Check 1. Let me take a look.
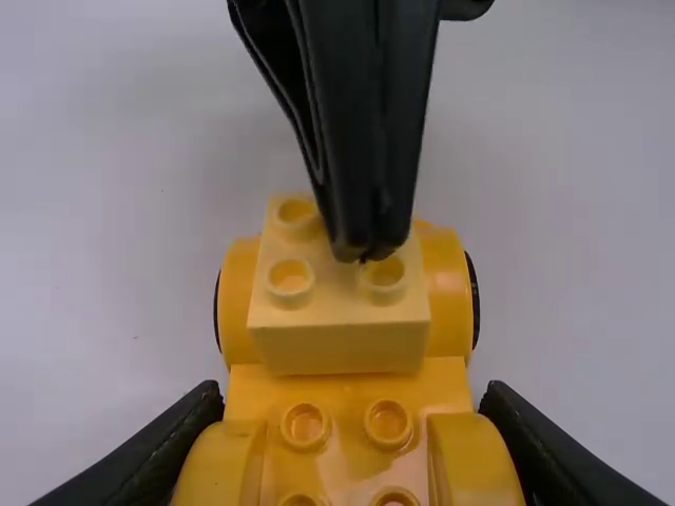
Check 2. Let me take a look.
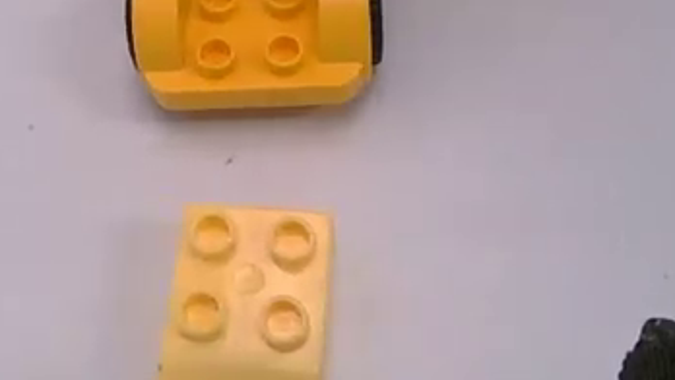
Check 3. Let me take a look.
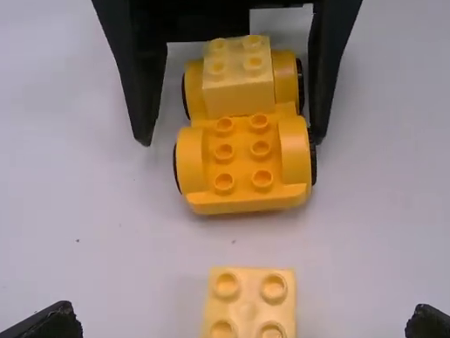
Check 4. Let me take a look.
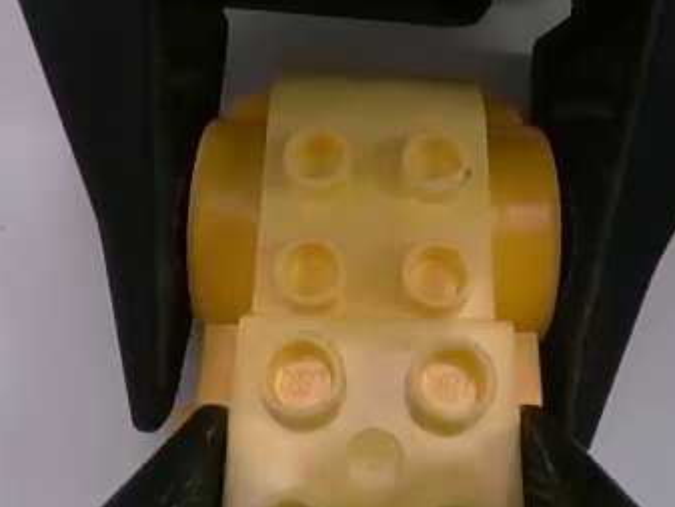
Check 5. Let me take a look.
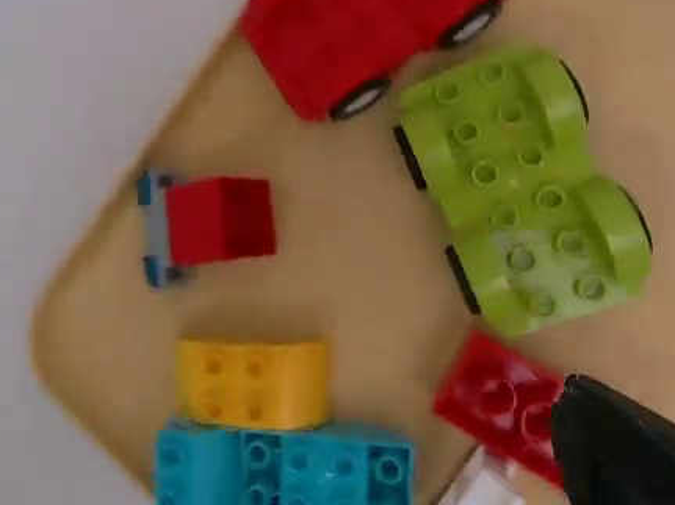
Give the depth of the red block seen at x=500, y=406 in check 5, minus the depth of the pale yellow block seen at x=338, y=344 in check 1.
13.2 centimeters
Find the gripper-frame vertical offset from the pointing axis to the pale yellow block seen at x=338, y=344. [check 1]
up 2.4 centimeters
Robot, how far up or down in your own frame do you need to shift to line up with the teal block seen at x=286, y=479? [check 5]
down 13.1 centimeters
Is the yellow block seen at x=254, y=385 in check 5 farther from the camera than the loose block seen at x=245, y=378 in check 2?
yes
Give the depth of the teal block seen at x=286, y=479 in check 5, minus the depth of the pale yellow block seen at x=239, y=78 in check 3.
8.3 centimeters
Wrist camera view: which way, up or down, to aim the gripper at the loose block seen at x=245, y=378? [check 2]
down
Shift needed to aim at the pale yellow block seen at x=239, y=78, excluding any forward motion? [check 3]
left 0.1 centimeters, up 5.4 centimeters
